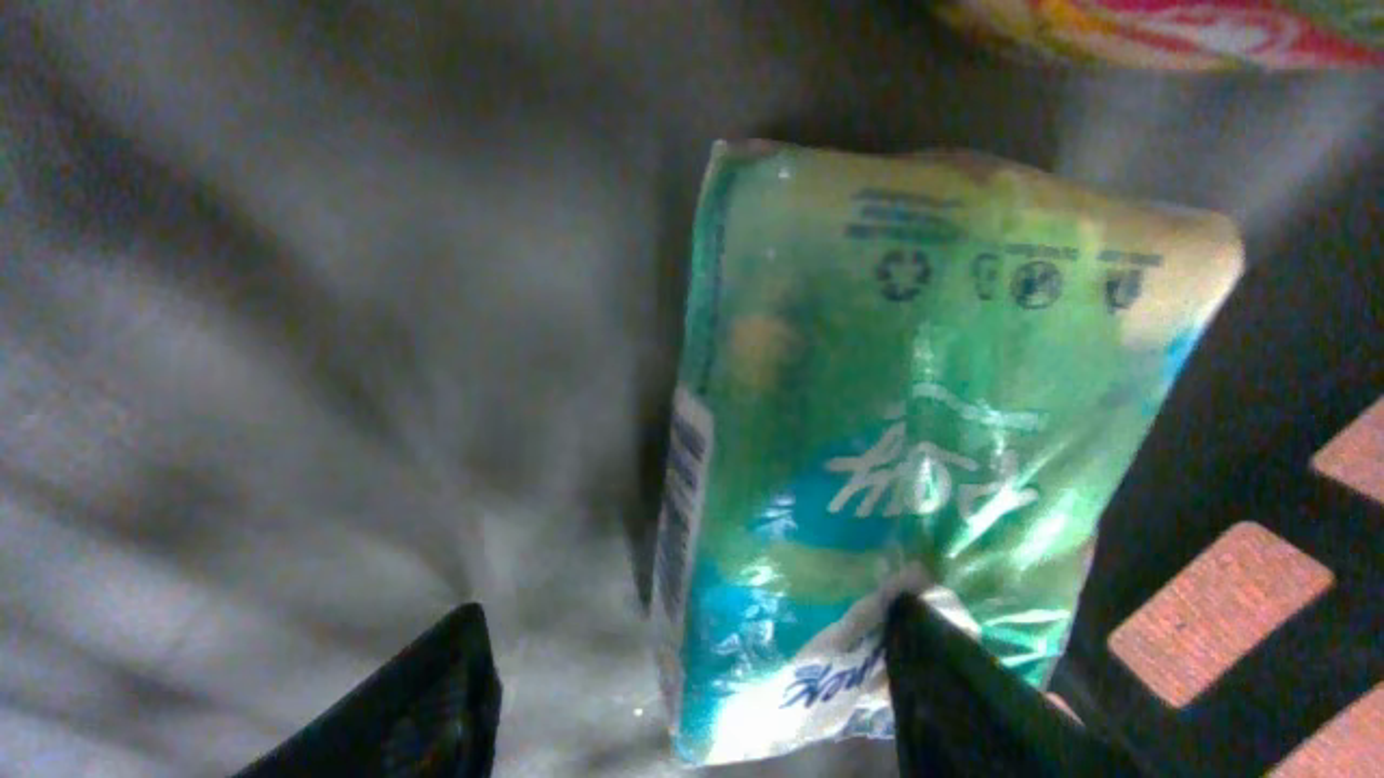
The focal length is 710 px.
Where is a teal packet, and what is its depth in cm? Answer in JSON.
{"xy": [948, 305], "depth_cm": 6.5}
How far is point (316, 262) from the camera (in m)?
0.08
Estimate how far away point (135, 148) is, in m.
0.07
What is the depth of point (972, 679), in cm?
7.2
